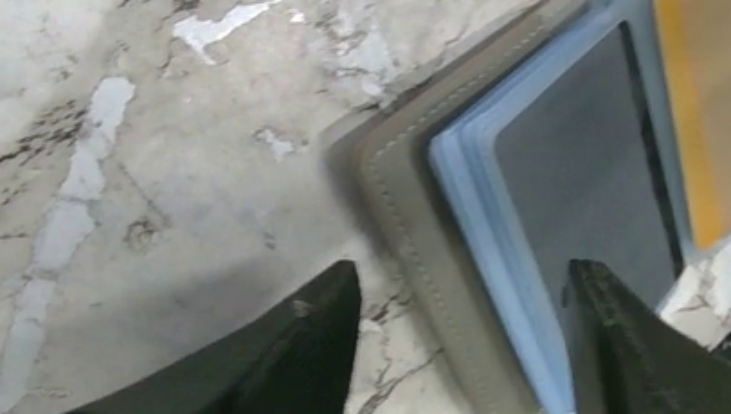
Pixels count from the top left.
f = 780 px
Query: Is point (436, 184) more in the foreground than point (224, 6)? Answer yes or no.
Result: No.
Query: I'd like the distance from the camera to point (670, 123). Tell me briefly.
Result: The scene depth at point (670, 123) is 19.9cm.
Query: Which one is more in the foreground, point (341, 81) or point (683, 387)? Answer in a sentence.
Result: When point (341, 81) and point (683, 387) are compared by distance to the camera, the closer is point (683, 387).
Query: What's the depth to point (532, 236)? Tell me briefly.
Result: Point (532, 236) sits 17.6cm from the camera.
